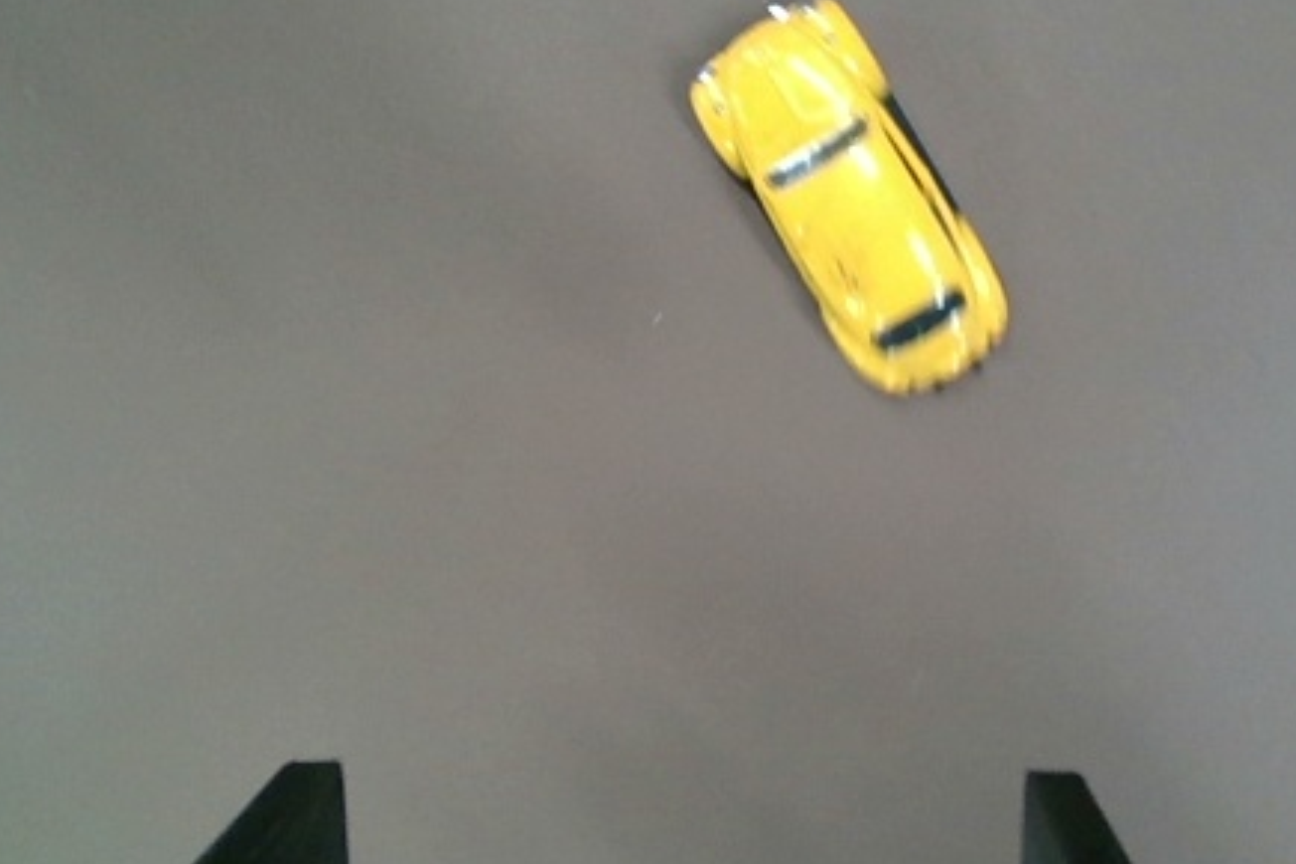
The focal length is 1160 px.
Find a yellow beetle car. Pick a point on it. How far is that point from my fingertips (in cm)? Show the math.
Where the fingertips would meet: at (694, 793), depth ≈ 16.4 cm
Yellow beetle car: at (799, 114), depth ≈ 29.0 cm
Ahead = object depth − fingertip depth = 29.0 − 16.4 = 12.6 cm
Right of the fingertips ≈ 1.8 cm
Down from the fingertips ≈ -12.5 cm
Distance = √(ahead² + right² + down²) = √(12.6² + 1.8² + (-12.5)²) = 17.8 cm
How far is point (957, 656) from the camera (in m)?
0.341
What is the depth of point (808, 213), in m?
0.288
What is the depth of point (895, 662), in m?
0.343
